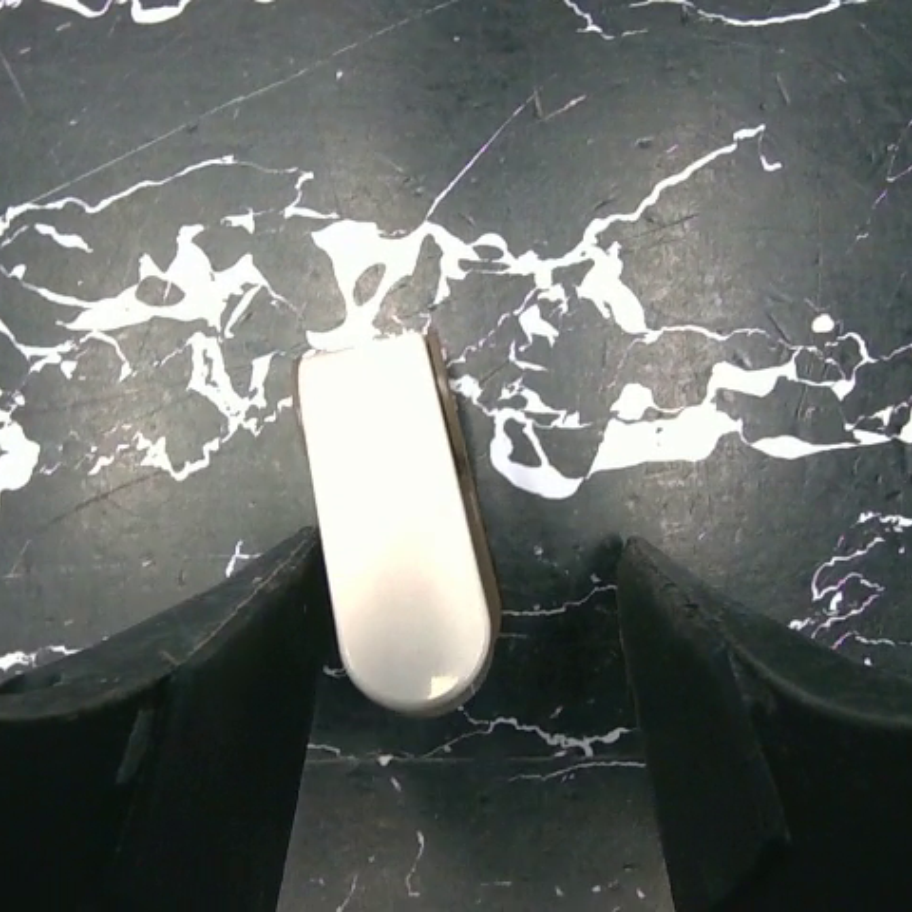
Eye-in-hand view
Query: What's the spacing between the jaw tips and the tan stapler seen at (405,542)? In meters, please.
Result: 0.04 meters in a straight line.
